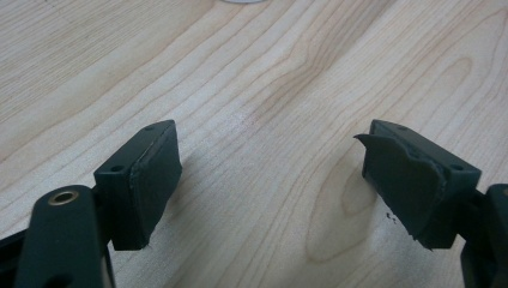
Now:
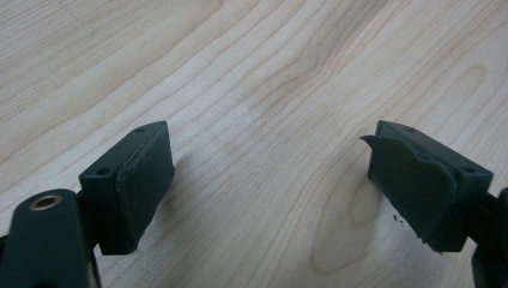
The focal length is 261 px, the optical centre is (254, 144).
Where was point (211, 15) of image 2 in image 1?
[203, 14]
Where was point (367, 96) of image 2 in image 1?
[357, 90]
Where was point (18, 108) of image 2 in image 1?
[14, 110]
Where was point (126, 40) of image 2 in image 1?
[120, 41]
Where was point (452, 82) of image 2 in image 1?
[439, 74]
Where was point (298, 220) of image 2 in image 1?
[292, 211]
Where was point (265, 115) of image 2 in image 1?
[257, 111]
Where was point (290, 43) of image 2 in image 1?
[281, 41]
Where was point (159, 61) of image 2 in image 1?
[153, 61]
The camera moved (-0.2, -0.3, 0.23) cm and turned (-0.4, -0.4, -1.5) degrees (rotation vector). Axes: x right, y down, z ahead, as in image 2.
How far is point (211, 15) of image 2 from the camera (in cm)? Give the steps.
Match in image 1: (203, 14)
Lens distortion: small
With the camera's turn undone = (203, 14) rotated by (0.4, 0.4, 1.5) degrees = (208, 11)
Parallax in y = 11 − 15 = -4 px, too small to triangulate
Depth ≈ 14.0 cm
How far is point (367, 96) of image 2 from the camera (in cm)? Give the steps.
Match in image 1: (357, 90)
Lens distortion: small
With the camera's turn undone = (357, 90) rotated by (0.4, 0.4, 1.5) degrees = (361, 91)
Parallax in x = 361 − 367 = -6 px, too small to triangulate
Depth ≈ 11.9 cm
